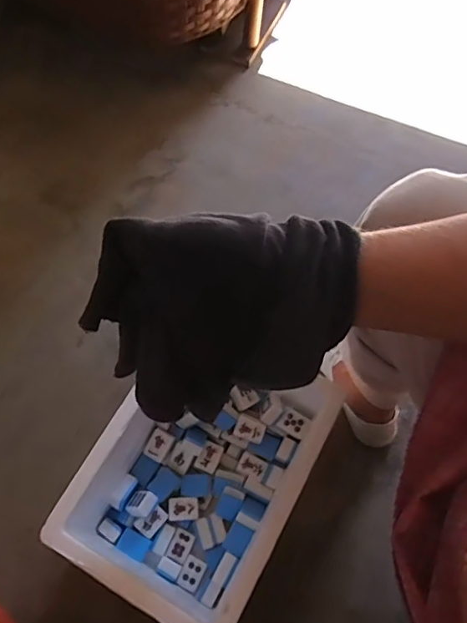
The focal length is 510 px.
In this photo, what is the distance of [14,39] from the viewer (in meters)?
1.00

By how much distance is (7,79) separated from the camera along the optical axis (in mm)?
1023

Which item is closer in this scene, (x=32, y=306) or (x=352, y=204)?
(x=32, y=306)

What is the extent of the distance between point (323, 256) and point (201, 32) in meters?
0.82

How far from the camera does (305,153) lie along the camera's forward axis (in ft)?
3.46

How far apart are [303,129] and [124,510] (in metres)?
0.81

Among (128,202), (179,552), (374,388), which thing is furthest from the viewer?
(128,202)

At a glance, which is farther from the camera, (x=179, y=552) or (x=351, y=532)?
(x=351, y=532)

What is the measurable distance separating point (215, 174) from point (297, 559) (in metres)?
0.72

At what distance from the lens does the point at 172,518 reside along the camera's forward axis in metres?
0.68

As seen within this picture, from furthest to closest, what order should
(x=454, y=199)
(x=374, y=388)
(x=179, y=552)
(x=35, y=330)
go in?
(x=35, y=330) → (x=179, y=552) → (x=374, y=388) → (x=454, y=199)

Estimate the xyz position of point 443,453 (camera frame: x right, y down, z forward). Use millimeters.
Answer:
(164, 112, 403)

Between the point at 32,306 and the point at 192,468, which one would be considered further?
the point at 32,306

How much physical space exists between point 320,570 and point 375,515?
0.11 m

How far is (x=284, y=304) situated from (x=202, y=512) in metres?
0.47

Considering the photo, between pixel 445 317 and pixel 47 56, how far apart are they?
39.78 inches

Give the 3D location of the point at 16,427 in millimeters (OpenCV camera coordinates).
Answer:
(-342, 183, 772)

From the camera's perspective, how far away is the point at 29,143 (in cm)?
105.2

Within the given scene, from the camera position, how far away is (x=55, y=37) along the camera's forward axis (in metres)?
1.02

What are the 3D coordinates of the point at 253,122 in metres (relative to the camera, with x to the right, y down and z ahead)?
(0.040, -0.392, 1.065)

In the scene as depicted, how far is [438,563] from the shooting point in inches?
14.46

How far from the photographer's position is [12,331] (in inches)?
33.09

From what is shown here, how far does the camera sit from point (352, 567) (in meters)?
0.72
